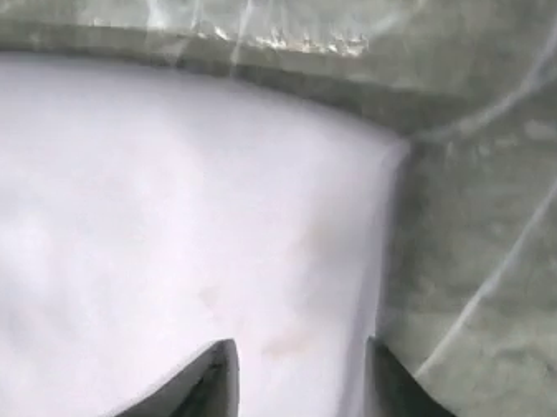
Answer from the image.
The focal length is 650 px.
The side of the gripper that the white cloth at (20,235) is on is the left.
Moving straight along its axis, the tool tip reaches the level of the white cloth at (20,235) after 72mm.
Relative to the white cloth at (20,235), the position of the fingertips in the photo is lower.
